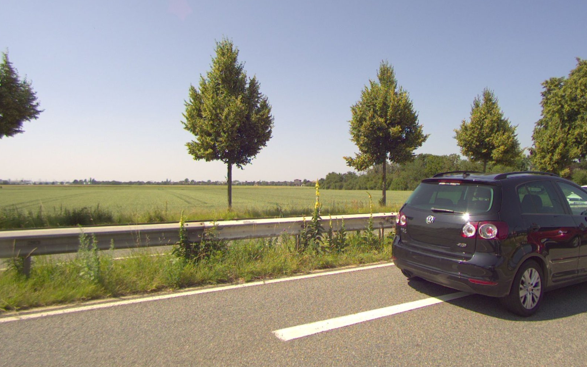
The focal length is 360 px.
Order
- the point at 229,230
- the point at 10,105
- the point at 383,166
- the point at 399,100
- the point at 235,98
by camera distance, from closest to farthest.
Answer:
the point at 229,230 < the point at 10,105 < the point at 235,98 < the point at 399,100 < the point at 383,166

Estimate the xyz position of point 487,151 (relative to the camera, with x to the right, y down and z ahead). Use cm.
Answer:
(1793, -289, 3319)

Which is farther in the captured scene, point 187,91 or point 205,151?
point 187,91

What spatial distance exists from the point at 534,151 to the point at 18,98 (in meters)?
46.4

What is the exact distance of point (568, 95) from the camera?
44226 mm

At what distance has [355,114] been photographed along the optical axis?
27301mm

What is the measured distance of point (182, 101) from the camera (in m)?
21.3

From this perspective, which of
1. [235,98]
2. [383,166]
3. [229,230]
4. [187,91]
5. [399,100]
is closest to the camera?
[229,230]

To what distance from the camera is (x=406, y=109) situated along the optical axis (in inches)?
1032

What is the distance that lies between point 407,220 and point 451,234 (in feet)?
1.83

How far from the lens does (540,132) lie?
3998 centimetres

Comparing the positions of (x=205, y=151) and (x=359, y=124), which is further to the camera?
(x=359, y=124)

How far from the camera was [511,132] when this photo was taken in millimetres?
32024

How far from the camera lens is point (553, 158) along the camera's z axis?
39.9m

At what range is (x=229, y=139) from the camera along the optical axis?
19.5 metres

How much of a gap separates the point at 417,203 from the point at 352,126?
24696mm

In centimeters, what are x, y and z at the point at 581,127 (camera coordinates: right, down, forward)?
(3351, -621, 4166)

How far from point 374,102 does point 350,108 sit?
1.95m

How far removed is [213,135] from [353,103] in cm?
1227

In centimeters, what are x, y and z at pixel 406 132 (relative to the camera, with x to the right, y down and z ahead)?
(820, -357, 2627)

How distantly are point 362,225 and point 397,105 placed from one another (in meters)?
20.6

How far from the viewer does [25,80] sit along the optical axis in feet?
55.2

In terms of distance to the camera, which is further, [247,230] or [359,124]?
[359,124]
